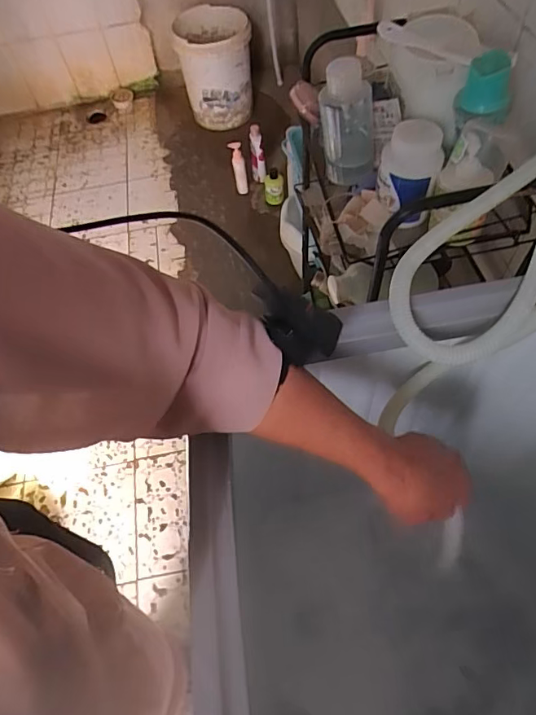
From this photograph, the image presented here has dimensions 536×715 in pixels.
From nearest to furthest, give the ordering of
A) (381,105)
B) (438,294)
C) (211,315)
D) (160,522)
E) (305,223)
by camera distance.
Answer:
(211,315) < (438,294) < (381,105) < (305,223) < (160,522)

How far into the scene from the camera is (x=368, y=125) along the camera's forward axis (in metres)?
0.682

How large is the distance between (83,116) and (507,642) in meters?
2.085

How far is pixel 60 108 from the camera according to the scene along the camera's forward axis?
1837 millimetres

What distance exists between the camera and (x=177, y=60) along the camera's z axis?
1.750 m

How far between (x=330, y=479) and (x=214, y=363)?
0.619 meters

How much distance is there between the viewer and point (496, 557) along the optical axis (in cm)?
76.6

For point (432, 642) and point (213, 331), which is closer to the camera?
point (213, 331)

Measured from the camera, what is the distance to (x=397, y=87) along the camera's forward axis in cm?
67.7

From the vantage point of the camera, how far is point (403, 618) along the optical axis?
75.6cm

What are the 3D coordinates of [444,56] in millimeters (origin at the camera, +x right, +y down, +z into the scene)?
(231, -395, 631)

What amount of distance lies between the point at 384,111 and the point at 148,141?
1455 millimetres

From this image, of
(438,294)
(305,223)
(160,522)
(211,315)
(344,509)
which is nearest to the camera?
(211,315)

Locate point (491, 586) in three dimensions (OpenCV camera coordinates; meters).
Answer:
(0.347, 0.356, 0.754)

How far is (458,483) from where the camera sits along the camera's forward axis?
1.342 ft

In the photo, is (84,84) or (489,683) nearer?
(489,683)

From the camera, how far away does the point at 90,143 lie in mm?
1858

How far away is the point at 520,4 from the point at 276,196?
101.8cm

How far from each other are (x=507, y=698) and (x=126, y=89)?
2141mm

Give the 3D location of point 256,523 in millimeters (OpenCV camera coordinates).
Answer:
(-21, 286, 838)

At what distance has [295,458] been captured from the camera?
34.18 inches

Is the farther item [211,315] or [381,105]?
[381,105]

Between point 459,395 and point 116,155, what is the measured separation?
173.5cm
